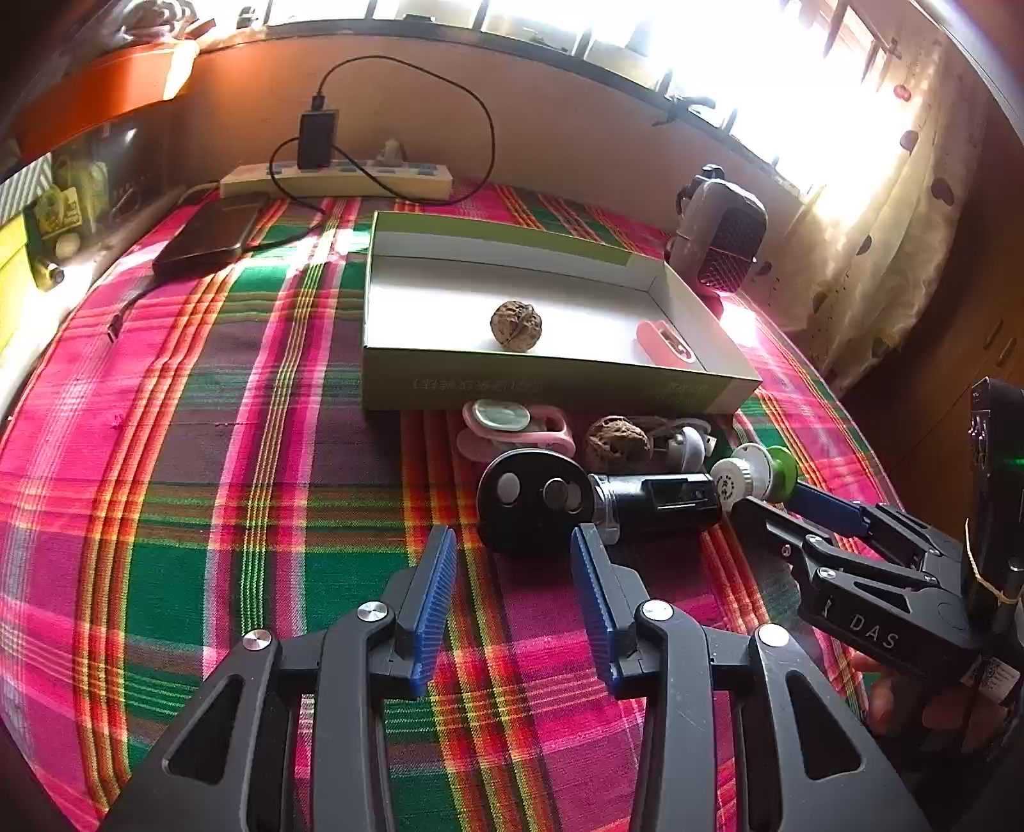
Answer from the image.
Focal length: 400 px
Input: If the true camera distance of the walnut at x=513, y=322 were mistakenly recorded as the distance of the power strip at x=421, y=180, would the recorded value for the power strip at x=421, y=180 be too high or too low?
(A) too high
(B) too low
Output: B
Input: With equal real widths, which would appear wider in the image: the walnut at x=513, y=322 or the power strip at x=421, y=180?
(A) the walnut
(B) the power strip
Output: A
